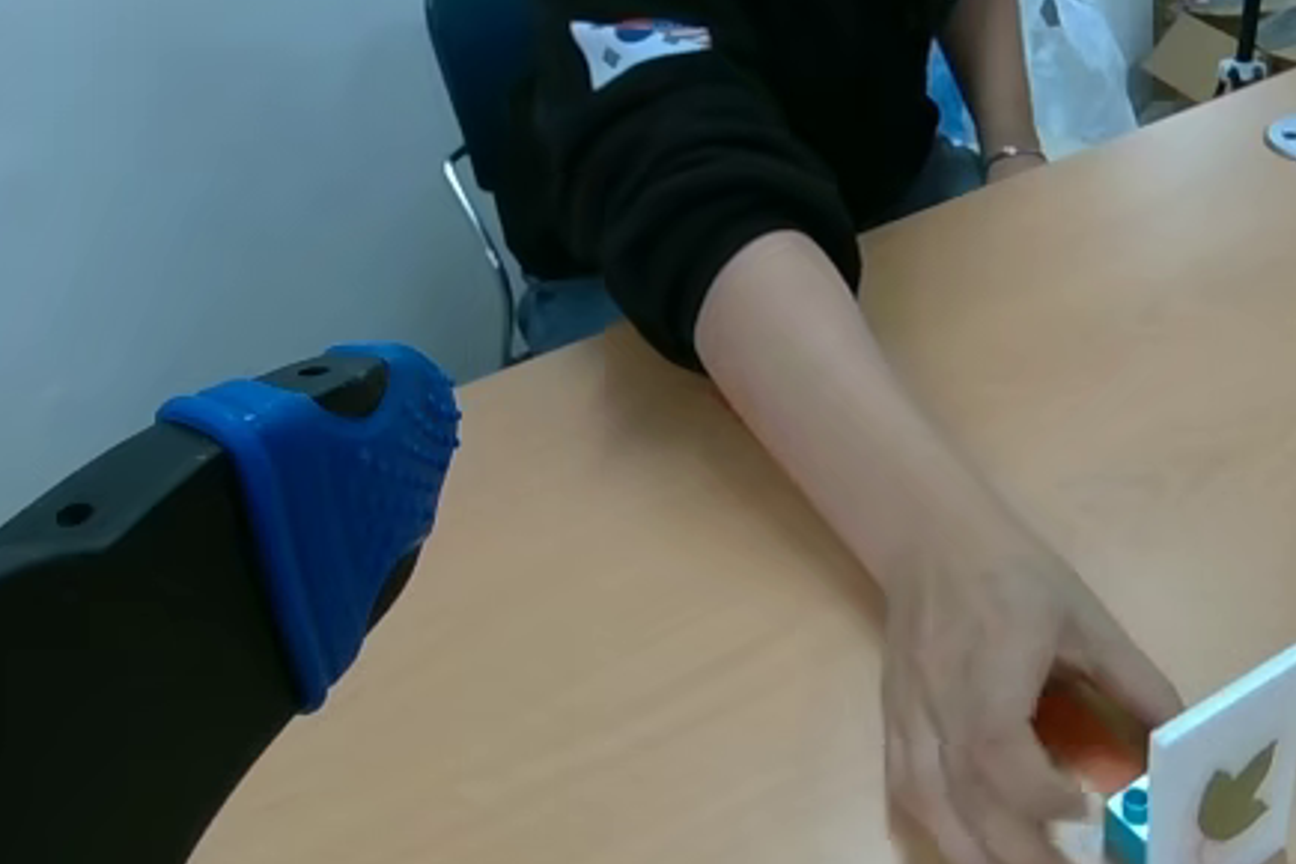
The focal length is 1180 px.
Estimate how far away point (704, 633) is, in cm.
48.1
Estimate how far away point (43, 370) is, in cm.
84.9
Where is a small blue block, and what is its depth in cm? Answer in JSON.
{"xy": [1124, 814], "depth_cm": 38.1}
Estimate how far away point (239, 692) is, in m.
0.09
